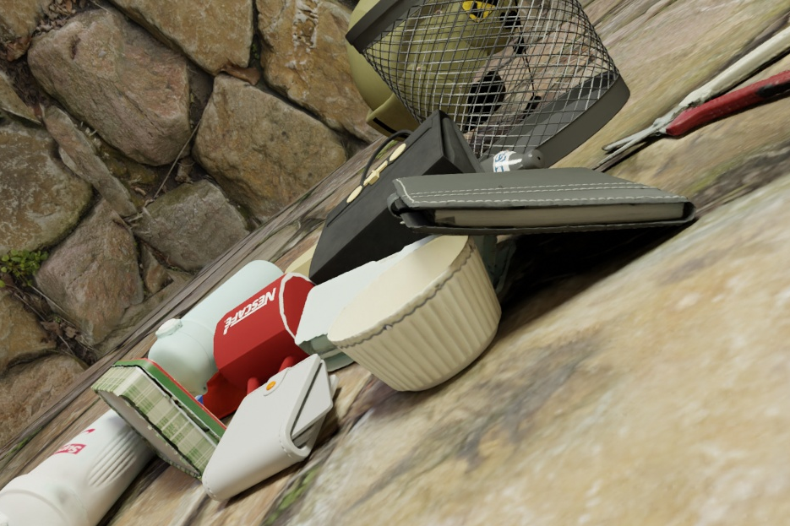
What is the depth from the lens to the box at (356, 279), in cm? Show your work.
Edges: (286, 270), (515, 249)
True size across the line of sight ≈ 18.6 cm
Apparent size = sqrt((515 - 286)^2 + (270 - 249)^2) = 230 px
Focal length ≈ 780 px
Depth = focal length * true size / apparent size = 780 * 18.6 / 230 = 63.1 cm
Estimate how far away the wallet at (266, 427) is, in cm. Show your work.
Edges: (202, 473), (333, 403)
True size across the line of sight ≈ 11.3 cm
Apparent size = sqrt((333 - 202)^2 + (473 - 403)^2) = 149 px
Depth = focal length * true size / apparent size = 780 * 11.3 / 149 = 59.2 cm
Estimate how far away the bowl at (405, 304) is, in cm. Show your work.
Edges: (344, 352), (474, 241)
True size across the line of sight ≈ 11.4 cm
Apparent size = sqrt((474 - 344)^2 + (352 - 241)^2) = 171 px
Depth = focal length * true size / apparent size = 780 * 11.4 / 171 = 52.0 cm
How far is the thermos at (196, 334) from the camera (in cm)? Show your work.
Edges: (262, 259), (180, 384)
True size across the line of sight ≈ 15.9 cm
Apparent size = sqrt((262 - 180)^2 + (384 - 259)^2) = 149 px
Depth = focal length * true size / apparent size = 780 * 15.9 / 149 = 83.2 cm
